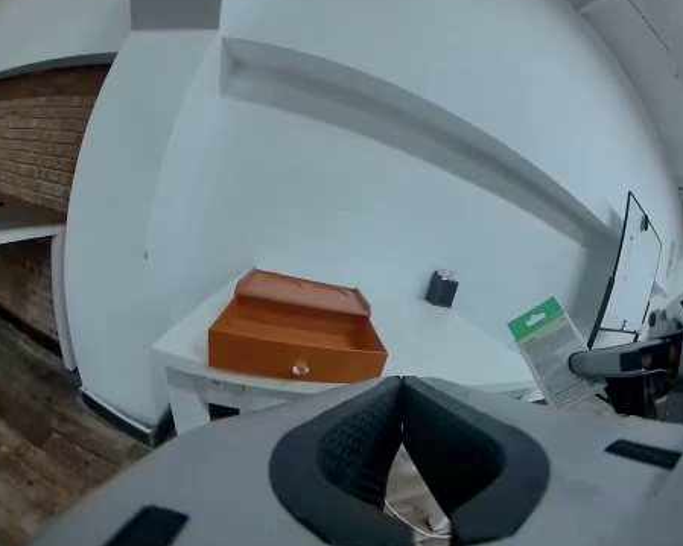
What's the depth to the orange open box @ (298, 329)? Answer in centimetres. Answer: The estimated depth of the orange open box @ (298, 329) from the camera is 33.1 centimetres.
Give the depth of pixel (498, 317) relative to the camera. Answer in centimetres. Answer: The distance between the lens and pixel (498, 317) is 79.8 centimetres.
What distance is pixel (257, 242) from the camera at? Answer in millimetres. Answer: The camera sees pixel (257, 242) at a depth of 710 millimetres.
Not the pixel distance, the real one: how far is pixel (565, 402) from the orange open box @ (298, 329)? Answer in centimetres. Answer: Taking depth into account, pixel (565, 402) and the orange open box @ (298, 329) are 35.0 centimetres apart.
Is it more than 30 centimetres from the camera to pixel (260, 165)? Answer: Yes.
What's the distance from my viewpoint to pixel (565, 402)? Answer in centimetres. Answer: The distance between the lens and pixel (565, 402) is 15.5 centimetres.
